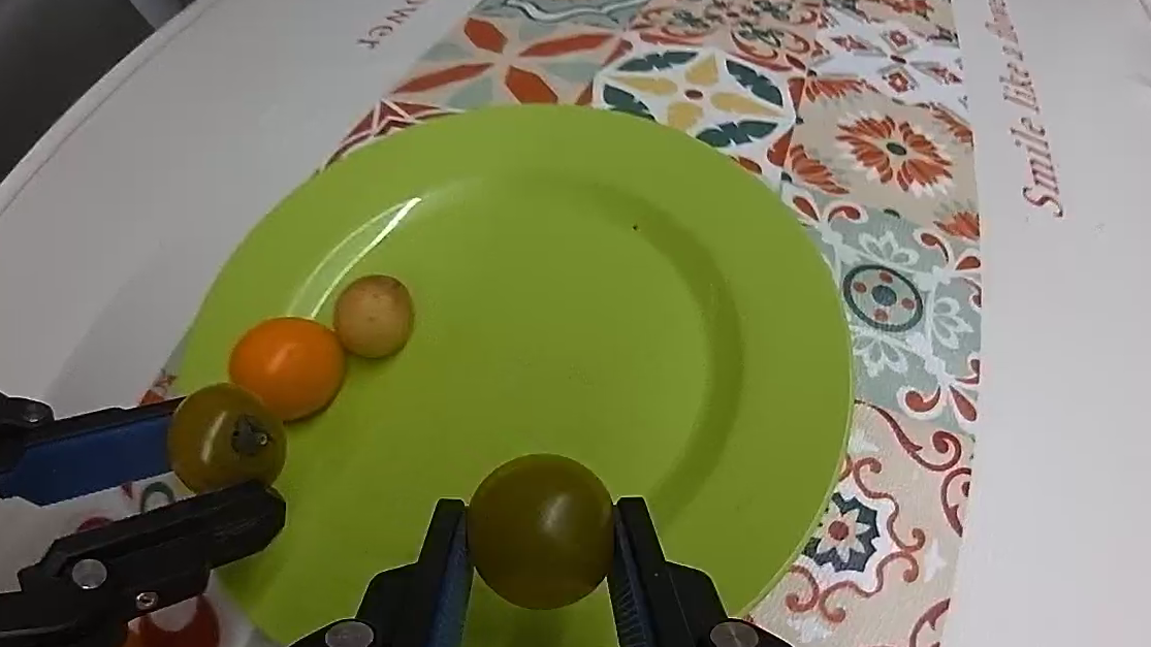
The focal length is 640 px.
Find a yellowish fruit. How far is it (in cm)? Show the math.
Position in the image: (373, 309)
Edges: (373, 275), (373, 358)
Apparent size = 358 - 275 = 83 px
True size: about 2.7 cm
Depth = focal length * true size / apparent size = 640 * 2.7 / 83 = 20.8 cm
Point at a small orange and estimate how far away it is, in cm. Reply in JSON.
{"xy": [292, 359], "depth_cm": 18.2}
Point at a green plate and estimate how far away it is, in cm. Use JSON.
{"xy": [625, 309], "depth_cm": 20.9}
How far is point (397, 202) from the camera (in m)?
0.24
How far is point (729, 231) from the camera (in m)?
0.21
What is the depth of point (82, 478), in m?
0.12
